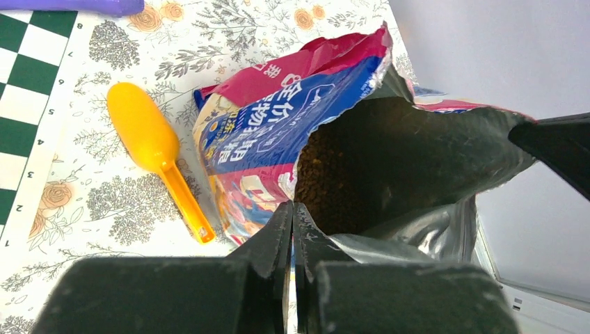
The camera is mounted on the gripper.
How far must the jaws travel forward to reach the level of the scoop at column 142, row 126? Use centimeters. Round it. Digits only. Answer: 19
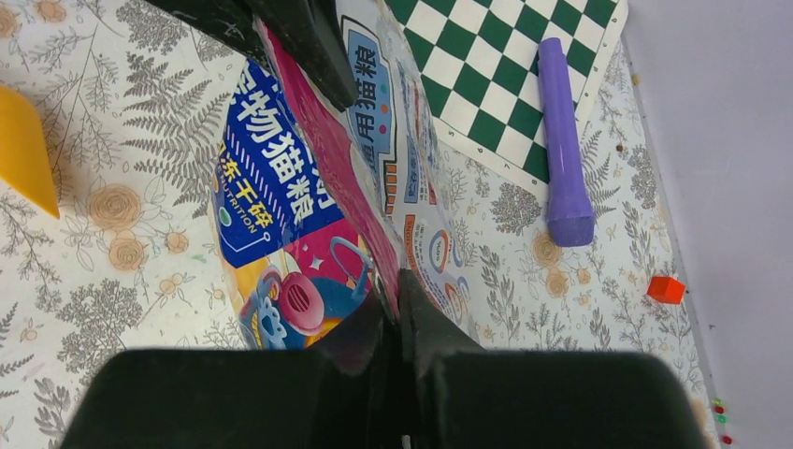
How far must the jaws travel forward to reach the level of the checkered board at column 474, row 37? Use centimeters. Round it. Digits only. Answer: 37
